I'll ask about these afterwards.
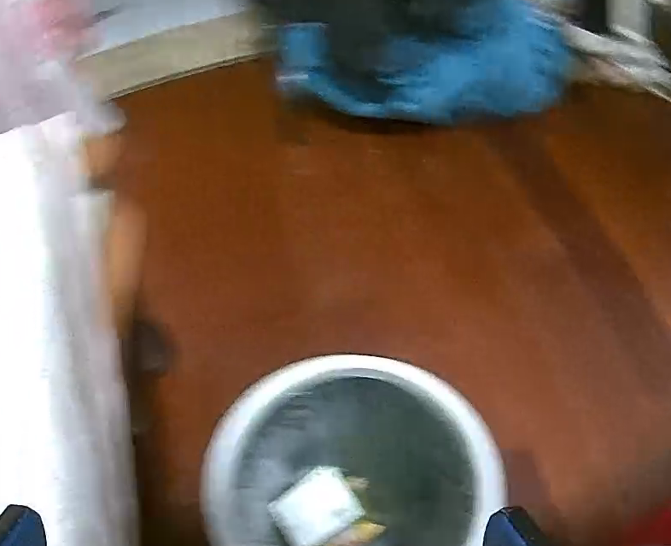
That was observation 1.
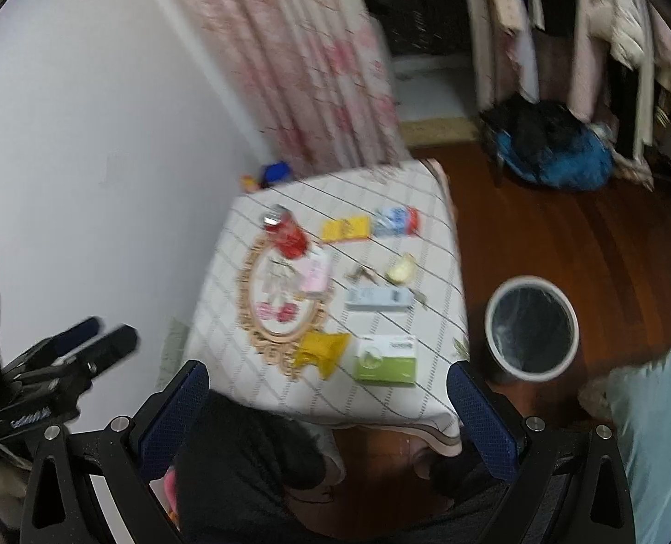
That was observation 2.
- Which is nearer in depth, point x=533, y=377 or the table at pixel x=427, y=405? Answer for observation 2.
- I'd say the table at pixel x=427, y=405.
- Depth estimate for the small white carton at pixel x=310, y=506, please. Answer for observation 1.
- Maybe 53.9 cm.
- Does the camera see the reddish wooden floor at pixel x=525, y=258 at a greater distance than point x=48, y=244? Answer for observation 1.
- yep
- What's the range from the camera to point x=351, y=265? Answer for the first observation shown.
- Approximately 87.2 cm.
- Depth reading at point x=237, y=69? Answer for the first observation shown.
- Roughly 123.7 cm from the viewpoint.
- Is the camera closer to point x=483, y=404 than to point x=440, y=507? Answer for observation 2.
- yep
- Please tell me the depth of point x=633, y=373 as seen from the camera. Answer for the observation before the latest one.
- The depth is 75.6 cm.
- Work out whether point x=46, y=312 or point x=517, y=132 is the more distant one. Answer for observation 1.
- Point x=517, y=132 is deeper.
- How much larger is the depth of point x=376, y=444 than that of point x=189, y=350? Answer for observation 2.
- Just about 15.5 cm.
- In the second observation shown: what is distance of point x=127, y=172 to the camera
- Estimated at 66.8 cm.
